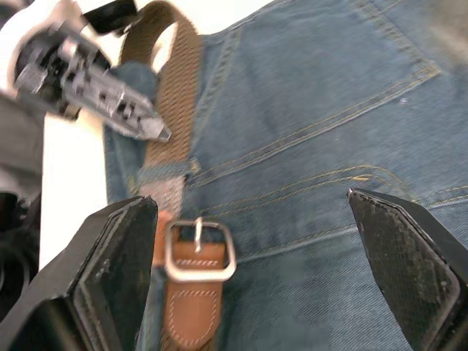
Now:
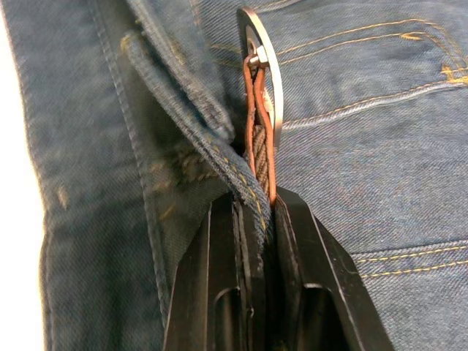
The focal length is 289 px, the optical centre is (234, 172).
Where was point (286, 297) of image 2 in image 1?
on the gripper
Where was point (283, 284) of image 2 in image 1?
on the gripper
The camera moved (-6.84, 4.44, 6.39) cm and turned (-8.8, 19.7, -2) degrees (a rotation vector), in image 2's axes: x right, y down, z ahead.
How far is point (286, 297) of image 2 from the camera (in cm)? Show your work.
Match in image 1: it moves with the camera, so can't triangulate
Depth ≈ 6.3 cm
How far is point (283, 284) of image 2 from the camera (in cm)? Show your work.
Match in image 1: it moves with the camera, so can't triangulate
Depth ≈ 6.5 cm
